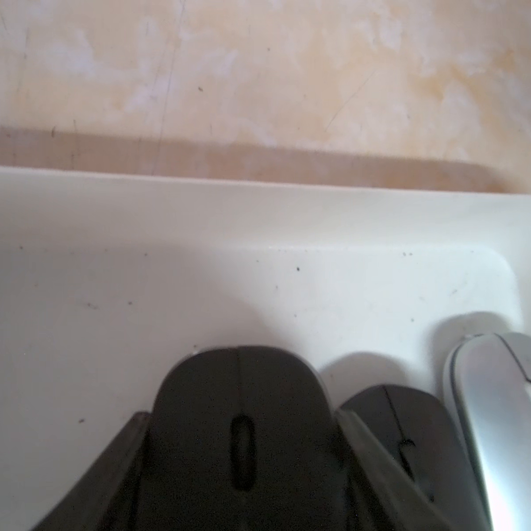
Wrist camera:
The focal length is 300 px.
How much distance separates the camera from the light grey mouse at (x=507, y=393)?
The depth is 111 millimeters.
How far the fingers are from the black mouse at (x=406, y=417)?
Something like 57 millimeters.
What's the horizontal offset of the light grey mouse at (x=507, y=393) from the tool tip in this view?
Just about 100 millimeters to the right.
